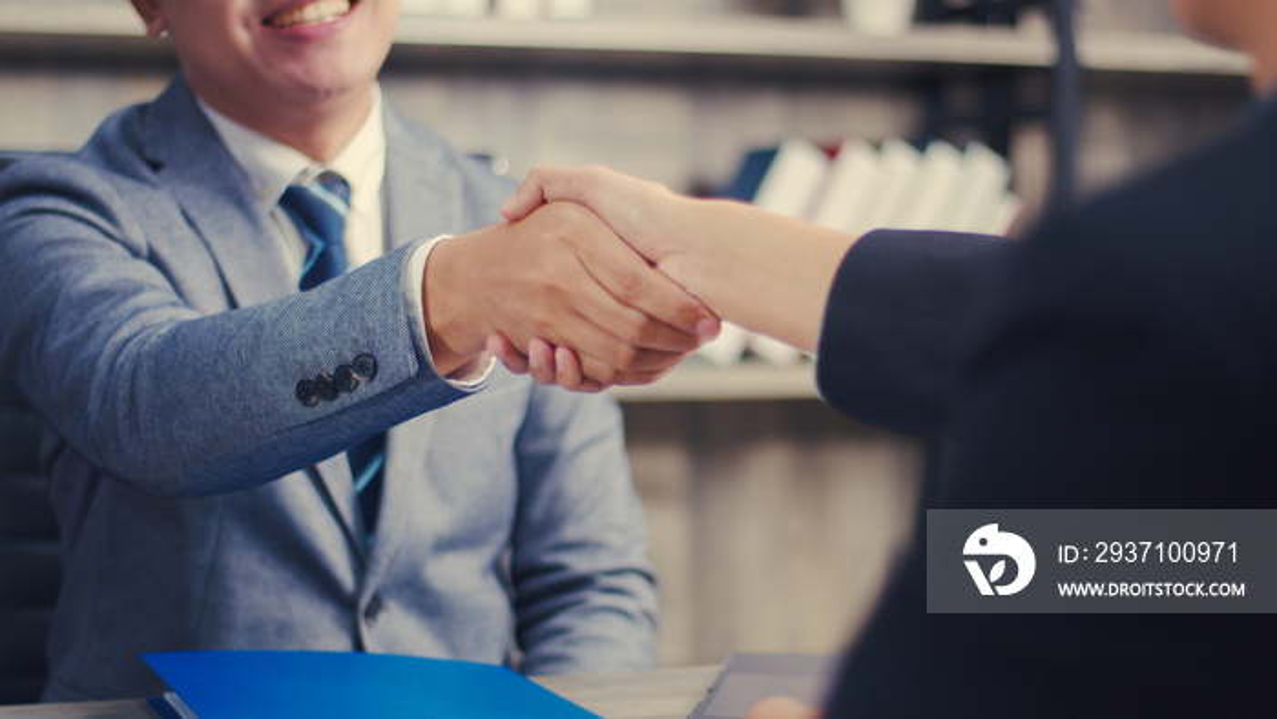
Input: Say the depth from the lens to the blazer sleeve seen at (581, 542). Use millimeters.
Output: Depth: 1624 millimeters.
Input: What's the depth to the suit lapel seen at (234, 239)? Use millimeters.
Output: Roughly 1484 millimeters from the viewpoint.
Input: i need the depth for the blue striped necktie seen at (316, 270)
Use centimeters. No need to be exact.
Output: About 151 centimeters.
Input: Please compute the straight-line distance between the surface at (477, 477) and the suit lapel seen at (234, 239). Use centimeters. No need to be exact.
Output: Roughly 29 centimeters in a straight line.
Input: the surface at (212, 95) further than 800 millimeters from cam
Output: Yes.
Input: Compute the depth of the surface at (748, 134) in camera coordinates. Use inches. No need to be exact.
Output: Approximately 91 inches.
